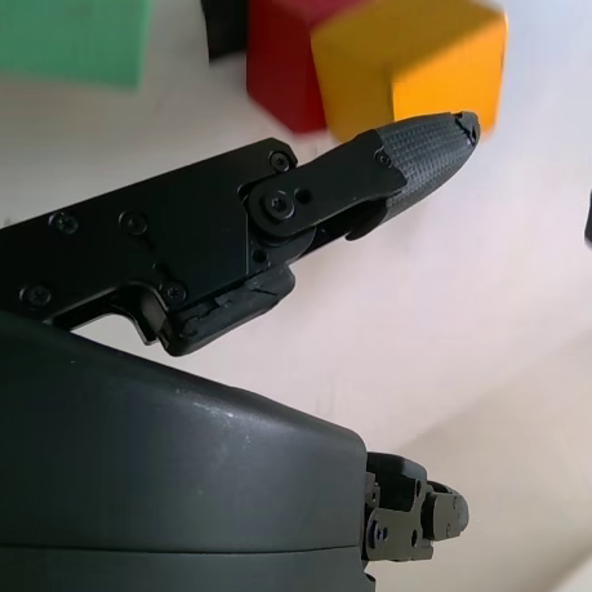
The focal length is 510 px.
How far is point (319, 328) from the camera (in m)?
0.40
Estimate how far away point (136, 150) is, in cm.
22.3
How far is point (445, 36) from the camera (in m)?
0.16
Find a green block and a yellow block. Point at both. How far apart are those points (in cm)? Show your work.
Green block: pixel (62, 39), depth ≈ 13.8 cm
Yellow block: pixel (395, 58), depth ≈ 15.8 cm
Difference across the image ≈ 9.5 cm
Depth difference = 15.8 - 13.8 = 2.0 cm
Total distance = √(difference across the image² + depth difference²) = √(9.5² + 2.0²) = 9.7 cm
